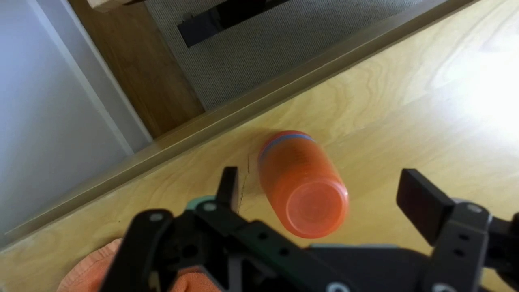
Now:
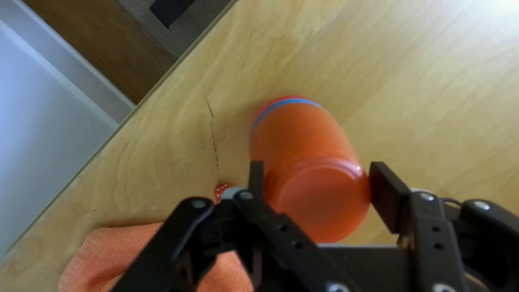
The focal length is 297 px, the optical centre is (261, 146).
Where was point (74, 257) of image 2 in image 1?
[86, 258]
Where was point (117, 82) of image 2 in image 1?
[119, 77]
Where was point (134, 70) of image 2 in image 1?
[140, 71]
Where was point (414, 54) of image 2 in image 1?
hidden
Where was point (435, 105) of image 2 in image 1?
hidden
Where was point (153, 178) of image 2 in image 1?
[182, 208]
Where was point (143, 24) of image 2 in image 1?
[163, 33]
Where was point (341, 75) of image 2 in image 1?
[355, 169]
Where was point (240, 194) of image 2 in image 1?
on the gripper
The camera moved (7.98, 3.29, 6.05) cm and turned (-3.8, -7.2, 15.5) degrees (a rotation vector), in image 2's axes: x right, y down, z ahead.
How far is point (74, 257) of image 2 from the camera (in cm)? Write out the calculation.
Match in image 1: (86, 258)
Lens distortion: small
Without the rotation = (86, 258) rotated by (3.8, 7.2, -15.5) degrees = (166, 265)
Parallax in x = 166 - 74 = 92 px
Pixels from centre = 166 - 261 = -95 px
Depth = (focal length * move right - pixels from centre * move ahead) / parallax = (297 * 7.98 - (-95) * 6.05) / 92 = (2370.06 - (-574.75)) / 92 = 2944.81 / 92 = 32.0 cm
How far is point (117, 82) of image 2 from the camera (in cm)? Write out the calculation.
Match in image 1: (119, 77)
Lens distortion: small
Without the rotation = (119, 77) rotated by (3.8, 7.2, -15.5) degrees = (146, 95)
Parallax in x = 146 - 117 = 29 px
Pixels from centre = 146 - 261 = -115 px
Depth = (focal length * move right - pixels from centre * move ahead) / parallax = (297 * 7.98 - (-115) * 6.05) / 29 = (2370.06 - (-695.75)) / 29 = 3065.81 / 29 = 105.7 cm
